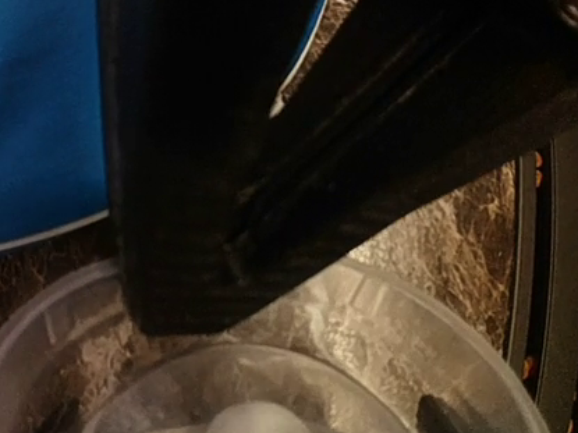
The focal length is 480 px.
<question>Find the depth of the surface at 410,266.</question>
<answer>149 millimeters.</answer>
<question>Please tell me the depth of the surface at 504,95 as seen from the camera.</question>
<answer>46 millimeters.</answer>
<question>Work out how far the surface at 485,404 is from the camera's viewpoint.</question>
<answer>145 millimeters.</answer>
